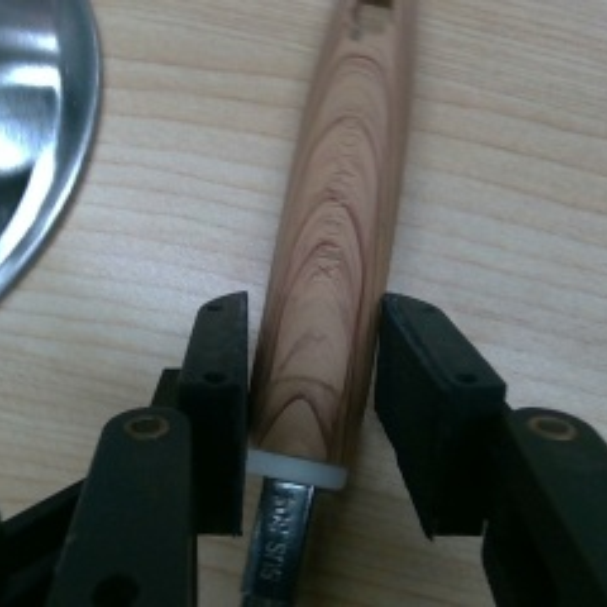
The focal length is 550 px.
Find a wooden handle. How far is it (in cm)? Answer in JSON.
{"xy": [337, 223], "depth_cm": 9.3}
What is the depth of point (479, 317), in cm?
11.9
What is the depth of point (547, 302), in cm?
11.9
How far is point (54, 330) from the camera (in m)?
0.122
